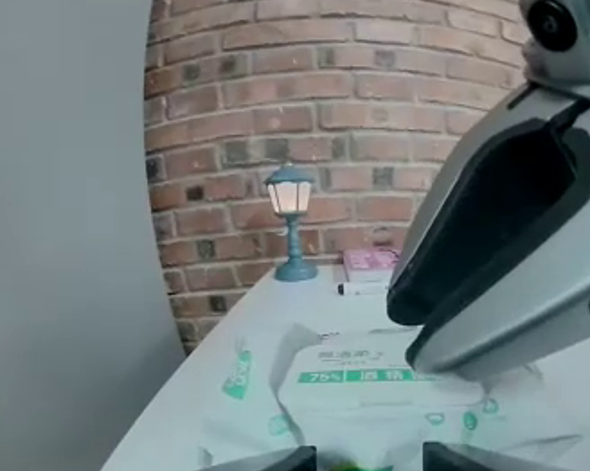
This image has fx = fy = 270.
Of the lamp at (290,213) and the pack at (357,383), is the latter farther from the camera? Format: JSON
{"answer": false}
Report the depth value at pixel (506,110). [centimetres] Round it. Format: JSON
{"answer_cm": 11}
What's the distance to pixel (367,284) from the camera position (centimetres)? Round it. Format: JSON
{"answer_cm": 35}
